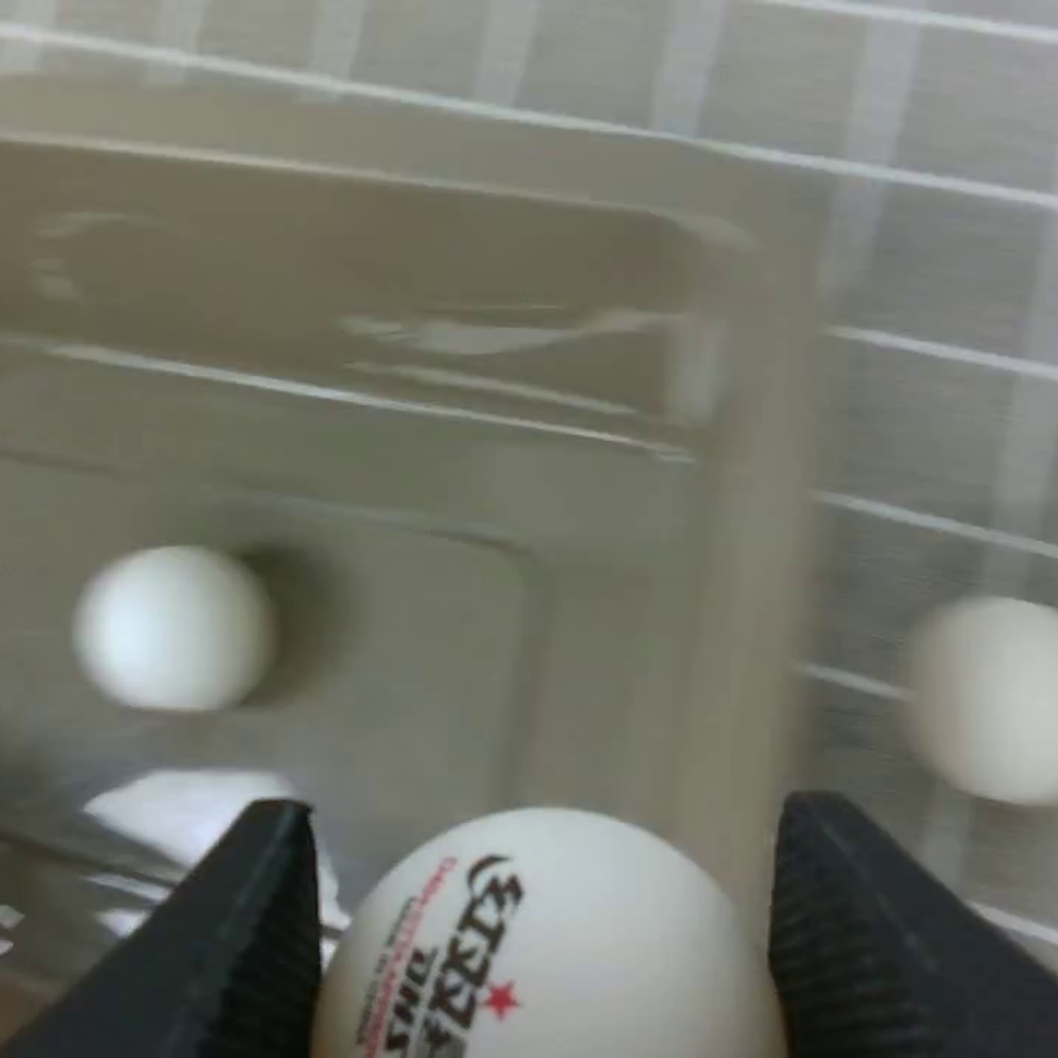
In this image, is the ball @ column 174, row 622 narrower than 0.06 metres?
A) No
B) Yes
B)
